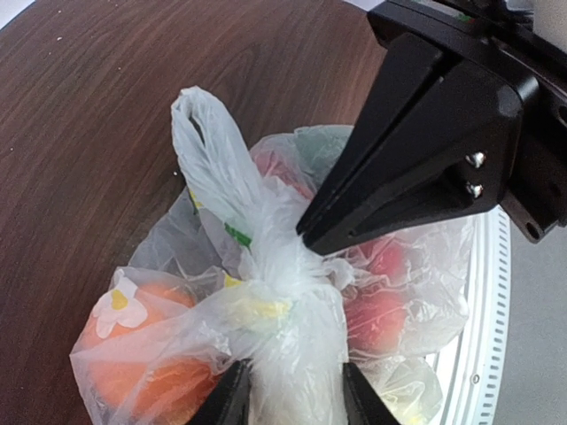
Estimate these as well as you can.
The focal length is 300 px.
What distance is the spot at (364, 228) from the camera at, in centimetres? 10.3
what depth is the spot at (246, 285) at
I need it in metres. 0.102
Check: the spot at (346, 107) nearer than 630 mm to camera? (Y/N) Y.
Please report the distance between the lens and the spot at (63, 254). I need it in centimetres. 19.6
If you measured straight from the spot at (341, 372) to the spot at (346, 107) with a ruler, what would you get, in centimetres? 30.4
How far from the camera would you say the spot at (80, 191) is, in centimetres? 21.7
